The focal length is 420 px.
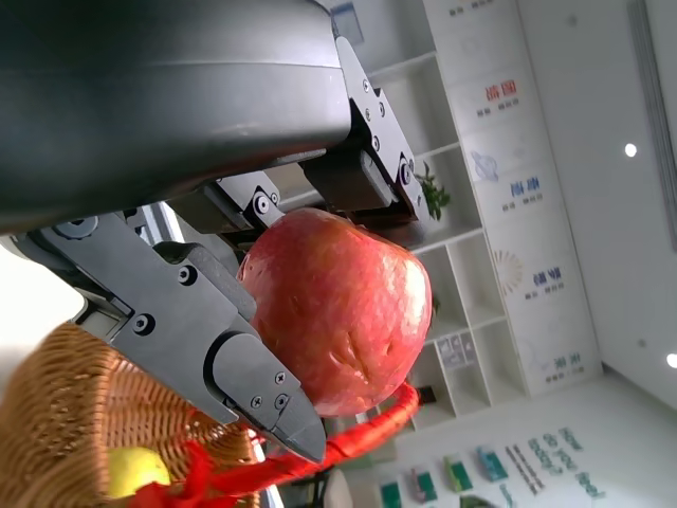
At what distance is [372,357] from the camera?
0.14 m

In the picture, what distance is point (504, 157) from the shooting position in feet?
10.54

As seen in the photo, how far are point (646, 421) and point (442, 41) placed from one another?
308.4 cm

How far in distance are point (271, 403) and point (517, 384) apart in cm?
403.7

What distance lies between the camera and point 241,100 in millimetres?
70

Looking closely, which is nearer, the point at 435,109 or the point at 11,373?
the point at 11,373

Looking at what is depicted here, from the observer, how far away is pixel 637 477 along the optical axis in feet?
8.44

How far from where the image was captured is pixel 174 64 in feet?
0.20

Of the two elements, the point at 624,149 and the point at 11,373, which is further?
the point at 624,149

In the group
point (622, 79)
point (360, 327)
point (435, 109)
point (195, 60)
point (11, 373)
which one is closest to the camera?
point (195, 60)

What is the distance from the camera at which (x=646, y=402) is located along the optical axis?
3073mm

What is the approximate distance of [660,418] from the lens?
2903mm

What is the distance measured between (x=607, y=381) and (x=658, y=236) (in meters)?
1.52

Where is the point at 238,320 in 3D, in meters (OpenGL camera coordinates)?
(-0.026, -0.016, -0.103)

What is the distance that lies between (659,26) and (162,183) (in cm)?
279.3

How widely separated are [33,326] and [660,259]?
310.3 cm

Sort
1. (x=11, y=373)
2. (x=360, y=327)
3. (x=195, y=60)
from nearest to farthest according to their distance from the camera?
(x=195, y=60) < (x=360, y=327) < (x=11, y=373)

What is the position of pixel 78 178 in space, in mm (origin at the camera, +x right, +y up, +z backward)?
(-35, 10, -55)

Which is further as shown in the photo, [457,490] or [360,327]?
[457,490]

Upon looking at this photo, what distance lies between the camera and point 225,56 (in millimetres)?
67

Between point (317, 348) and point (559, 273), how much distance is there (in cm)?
370.4

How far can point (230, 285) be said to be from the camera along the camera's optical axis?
0.10 meters

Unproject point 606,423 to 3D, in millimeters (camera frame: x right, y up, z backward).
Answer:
(1914, -1240, -3030)
